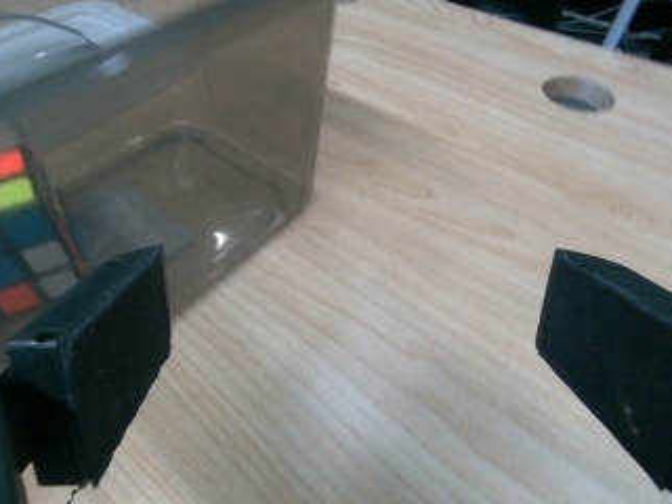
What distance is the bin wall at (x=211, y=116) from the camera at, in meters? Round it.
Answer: Roughly 0.17 metres from the viewpoint.
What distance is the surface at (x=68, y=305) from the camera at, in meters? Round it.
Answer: Roughly 0.07 metres from the viewpoint.
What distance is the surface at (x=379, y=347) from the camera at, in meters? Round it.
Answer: Roughly 0.20 metres from the viewpoint.
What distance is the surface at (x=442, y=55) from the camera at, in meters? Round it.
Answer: Roughly 0.38 metres from the viewpoint.
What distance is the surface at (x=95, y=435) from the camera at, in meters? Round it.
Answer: Roughly 0.06 metres from the viewpoint.
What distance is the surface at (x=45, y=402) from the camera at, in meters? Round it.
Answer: Roughly 0.06 metres from the viewpoint.
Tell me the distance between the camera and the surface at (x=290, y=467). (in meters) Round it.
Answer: About 0.17 metres from the camera.
